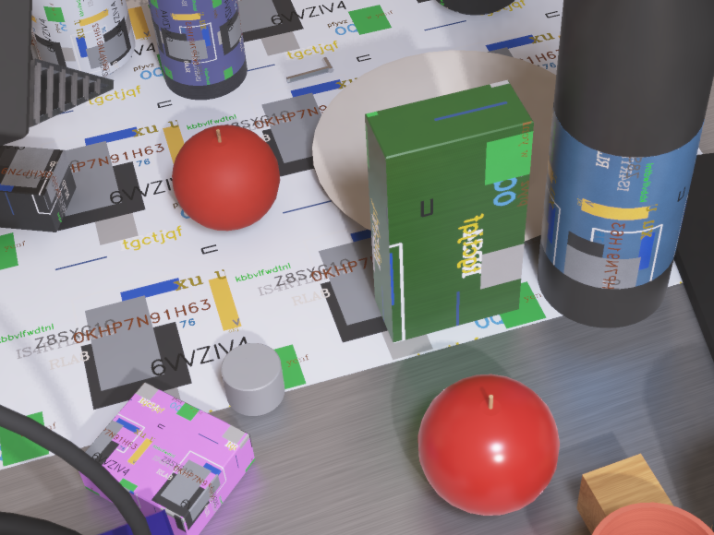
Query: How far is the box located at <448, 208> located from the spot at <457, 10>?
Result: 35.5 centimeters
Query: In this picture, how far from the camera is the box located at <448, 208>?
Result: 73.2 centimeters
Query: Camera-to-cylinder located at <253, 379> range?
Result: 76.4 centimeters
Query: From the camera, how far is the spot at <457, 10>?
Result: 103.6 centimeters
Query: Tell which is farther away: the hex key located at <312, 73> or the spot at <534, 522>.
Result: the hex key located at <312, 73>
Query: Find the distance between the spot at <288, 24> and the camera.
Result: 104.6 centimeters
Query: Who's farther from the camera here, the spot at <374, 254> or the spot at <494, 451>?
Result: the spot at <374, 254>
Query: Please report the distance between the lens and the spot at <591, 447>.
Result: 75.3 centimeters
